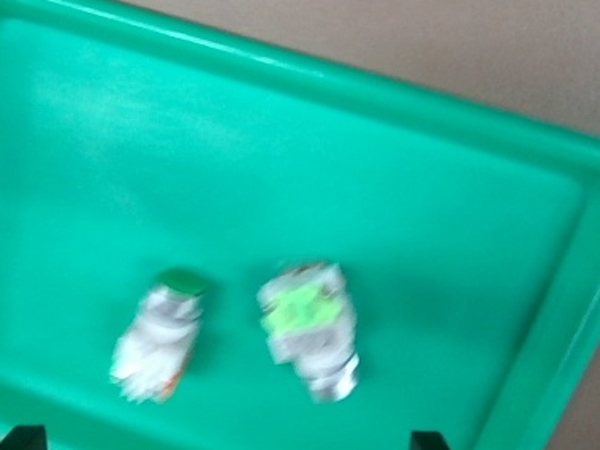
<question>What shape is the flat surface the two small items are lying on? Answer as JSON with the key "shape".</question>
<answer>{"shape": "rectangular"}</answer>
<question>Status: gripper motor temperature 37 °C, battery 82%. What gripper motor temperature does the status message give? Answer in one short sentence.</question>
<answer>The gripper motor temperature is 37 °C.</answer>
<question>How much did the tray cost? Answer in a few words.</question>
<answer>Can't tell from the photo.</answer>
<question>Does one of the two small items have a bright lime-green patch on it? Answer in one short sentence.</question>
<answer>Yes, the item on the right has a bright lime-green patch.</answer>
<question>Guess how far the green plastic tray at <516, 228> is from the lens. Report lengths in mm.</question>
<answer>295 mm</answer>
